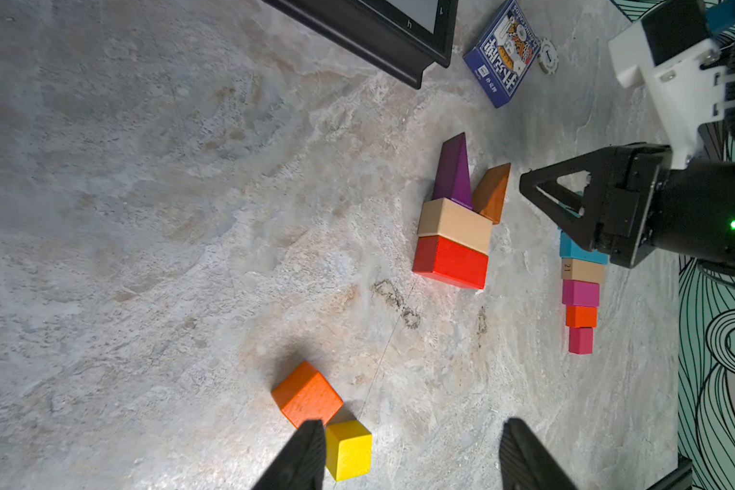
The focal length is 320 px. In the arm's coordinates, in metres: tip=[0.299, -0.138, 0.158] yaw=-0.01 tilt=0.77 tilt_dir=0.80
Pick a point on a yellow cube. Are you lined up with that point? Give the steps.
Yellow cube: at (348, 448)
Going straight down, the gripper lands at: (288, 342)
Offset right in the image ≈ 0.035 m
Offset up in the image ≈ -0.066 m
Image right, in the arm's axes = (cos(yaw), sin(yaw)) = (cos(-0.01), sin(-0.01)) = (1.000, -0.010)
Image up, in the arm's axes = (-sin(yaw), cos(yaw)) = (0.010, 1.000)
Move = offset right × image right + offset up × image up = 0.035 × (1.000, -0.010) + (-0.066) × (0.010, 1.000) = (0.034, -0.066) m
Goal = tip + move = (0.299, -0.138) + (0.034, -0.066) = (0.333, -0.204) m
Length of the move = √(0.034² + (-0.066)²) = 0.074 m
Lined up (within 0.02 m)? 0.074 ≥ 0.02, so no
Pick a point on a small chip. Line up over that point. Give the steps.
Small chip: at (547, 62)
Going straight down, the gripper lands at: (288, 342)
Offset right in the image ≈ 0.289 m
Offset up in the image ≈ 0.275 m
Image right, in the arm's axes = (cos(yaw), sin(yaw)) = (cos(-0.01), sin(-0.01)) = (1.000, -0.010)
Image up, in the arm's axes = (-sin(yaw), cos(yaw)) = (0.010, 1.000)
Move = offset right × image right + offset up × image up = 0.289 × (1.000, -0.010) + 0.275 × (0.010, 1.000) = (0.292, 0.272) m
Goal = tip + move = (0.299, -0.138) + (0.292, 0.272) = (0.591, 0.134) m
Length of the move = √(0.292² + 0.272²) = 0.399 m
Lined up to begin with (within 0.02 m)? 0.399 ≥ 0.02, so no
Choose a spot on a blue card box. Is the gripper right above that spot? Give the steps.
Blue card box: at (502, 52)
Going straight down, the gripper lands at: (288, 342)
Offset right in the image ≈ 0.190 m
Offset up in the image ≈ 0.243 m
Image right, in the arm's axes = (cos(yaw), sin(yaw)) = (cos(-0.01), sin(-0.01)) = (1.000, -0.010)
Image up, in the arm's axes = (-sin(yaw), cos(yaw)) = (0.010, 1.000)
Move = offset right × image right + offset up × image up = 0.190 × (1.000, -0.010) + 0.243 × (0.010, 1.000) = (0.192, 0.241) m
Goal = tip + move = (0.299, -0.138) + (0.192, 0.241) = (0.491, 0.103) m
Length of the move = √(0.192² + 0.241²) = 0.308 m
Lined up (within 0.02 m)? 0.308 ≥ 0.02, so no
